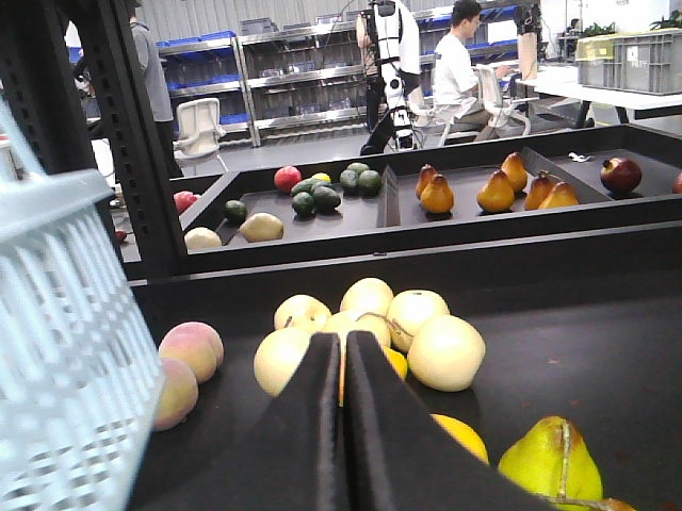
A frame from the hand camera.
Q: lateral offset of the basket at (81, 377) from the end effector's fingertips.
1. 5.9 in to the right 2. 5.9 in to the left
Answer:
2
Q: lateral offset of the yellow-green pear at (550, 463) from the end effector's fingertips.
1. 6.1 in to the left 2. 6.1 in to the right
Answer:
2
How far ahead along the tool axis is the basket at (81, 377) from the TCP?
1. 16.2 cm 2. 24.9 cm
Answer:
1
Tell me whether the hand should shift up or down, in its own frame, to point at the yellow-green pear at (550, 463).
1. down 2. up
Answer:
1
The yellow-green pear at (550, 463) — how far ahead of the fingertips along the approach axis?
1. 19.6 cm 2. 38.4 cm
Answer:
1
